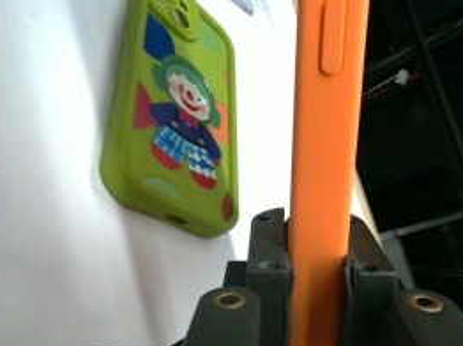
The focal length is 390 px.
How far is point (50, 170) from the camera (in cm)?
14.0
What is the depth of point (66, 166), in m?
0.15
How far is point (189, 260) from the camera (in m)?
0.18
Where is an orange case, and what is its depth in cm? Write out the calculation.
Location: (322, 177)
Opposite edges: (291, 209), (349, 211)
Span in pixels = sqrt((349 - 291)**2 + (211 - 209)**2) = 58 px
Actual span ~ 1.2 cm
Depth = focal length * actual span / span in pixels = 390 * 1.2 / 58 = 8.1 cm
